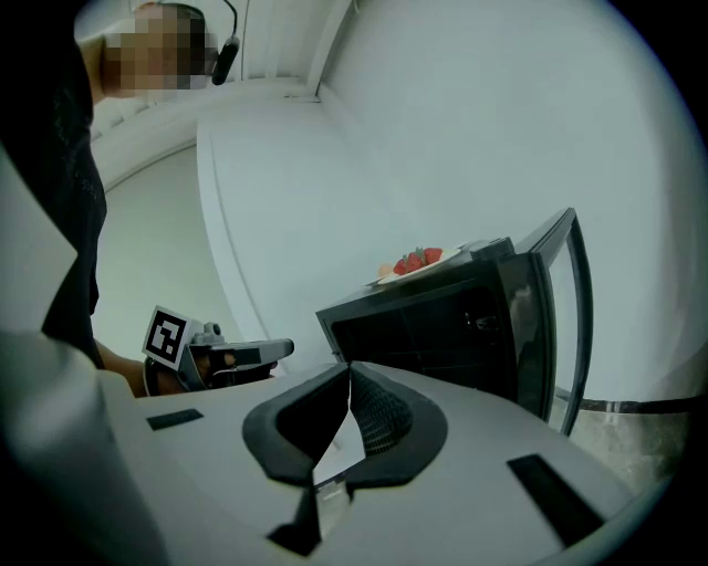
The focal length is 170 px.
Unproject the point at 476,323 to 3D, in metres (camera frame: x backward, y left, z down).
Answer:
(-0.234, -0.202, 0.069)

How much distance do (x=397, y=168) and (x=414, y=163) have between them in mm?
115

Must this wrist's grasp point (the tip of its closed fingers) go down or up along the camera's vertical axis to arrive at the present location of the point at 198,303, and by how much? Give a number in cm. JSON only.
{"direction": "down", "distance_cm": 7.4}

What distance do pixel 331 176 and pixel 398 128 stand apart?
49.2 cm

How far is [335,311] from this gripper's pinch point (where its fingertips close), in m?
0.245

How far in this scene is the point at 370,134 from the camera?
88.7 centimetres

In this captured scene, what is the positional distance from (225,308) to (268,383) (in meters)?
1.005

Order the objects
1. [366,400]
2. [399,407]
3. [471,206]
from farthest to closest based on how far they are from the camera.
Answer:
[471,206] → [366,400] → [399,407]

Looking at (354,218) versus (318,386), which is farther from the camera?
(354,218)

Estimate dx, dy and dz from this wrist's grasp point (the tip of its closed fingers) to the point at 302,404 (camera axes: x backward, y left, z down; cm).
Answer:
(4.2, 1.6, 0.3)

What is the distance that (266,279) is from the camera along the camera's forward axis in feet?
2.348

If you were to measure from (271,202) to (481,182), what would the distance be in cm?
101.3

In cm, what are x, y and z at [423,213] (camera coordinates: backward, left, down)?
(-86.6, -39.6, -38.1)

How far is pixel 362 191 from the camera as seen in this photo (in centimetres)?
101.0

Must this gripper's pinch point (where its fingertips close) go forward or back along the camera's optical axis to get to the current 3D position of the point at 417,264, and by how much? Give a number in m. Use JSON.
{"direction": "forward", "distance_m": 0.167}

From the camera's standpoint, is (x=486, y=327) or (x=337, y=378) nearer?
(x=337, y=378)

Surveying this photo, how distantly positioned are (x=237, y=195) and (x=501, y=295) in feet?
3.474

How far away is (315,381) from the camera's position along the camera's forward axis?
0.079 meters

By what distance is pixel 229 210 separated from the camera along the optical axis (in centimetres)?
68.7

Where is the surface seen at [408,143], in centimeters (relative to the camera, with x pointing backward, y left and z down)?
(-73.9, -30.7, -76.0)

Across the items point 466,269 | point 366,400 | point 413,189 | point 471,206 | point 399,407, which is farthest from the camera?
point 413,189

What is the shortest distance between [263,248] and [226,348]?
0.668 meters

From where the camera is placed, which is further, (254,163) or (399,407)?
(254,163)

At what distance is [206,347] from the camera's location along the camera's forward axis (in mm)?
158

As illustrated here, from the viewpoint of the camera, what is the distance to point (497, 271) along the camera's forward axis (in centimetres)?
14.4

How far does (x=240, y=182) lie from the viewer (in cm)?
72.4

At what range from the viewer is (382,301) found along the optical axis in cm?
27.3
